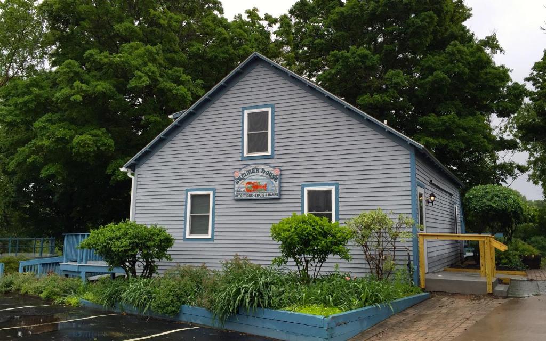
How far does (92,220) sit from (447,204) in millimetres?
22085

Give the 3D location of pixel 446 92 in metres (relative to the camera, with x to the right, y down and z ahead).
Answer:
(9.80, -4.41, 23.19)

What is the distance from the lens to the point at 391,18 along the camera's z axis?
24.7 metres

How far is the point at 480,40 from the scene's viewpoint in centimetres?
2739

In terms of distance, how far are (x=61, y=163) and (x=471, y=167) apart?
22.9m

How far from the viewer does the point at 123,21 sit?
72.8ft

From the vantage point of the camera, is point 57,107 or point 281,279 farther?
point 57,107

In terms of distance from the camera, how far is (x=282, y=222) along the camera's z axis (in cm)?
906

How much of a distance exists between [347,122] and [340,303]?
5543 millimetres

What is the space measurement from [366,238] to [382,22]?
1910 centimetres

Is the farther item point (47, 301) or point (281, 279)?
point (47, 301)

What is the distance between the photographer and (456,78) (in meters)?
23.4

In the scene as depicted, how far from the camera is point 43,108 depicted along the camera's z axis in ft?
66.8

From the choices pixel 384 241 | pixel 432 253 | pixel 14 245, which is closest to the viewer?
pixel 384 241

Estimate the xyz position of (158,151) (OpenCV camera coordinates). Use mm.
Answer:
(-3995, -680, 14336)

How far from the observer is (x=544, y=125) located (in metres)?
27.1

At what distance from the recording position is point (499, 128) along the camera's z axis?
1494 inches

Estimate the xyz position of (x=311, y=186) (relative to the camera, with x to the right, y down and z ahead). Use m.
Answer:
(1.11, 0.45, 11.80)

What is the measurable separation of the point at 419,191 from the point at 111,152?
1450 cm

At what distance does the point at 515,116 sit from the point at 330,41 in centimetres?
2172

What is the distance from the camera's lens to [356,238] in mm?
10156

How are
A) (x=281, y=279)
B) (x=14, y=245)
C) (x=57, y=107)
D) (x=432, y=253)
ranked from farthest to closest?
1. (x=14, y=245)
2. (x=57, y=107)
3. (x=432, y=253)
4. (x=281, y=279)
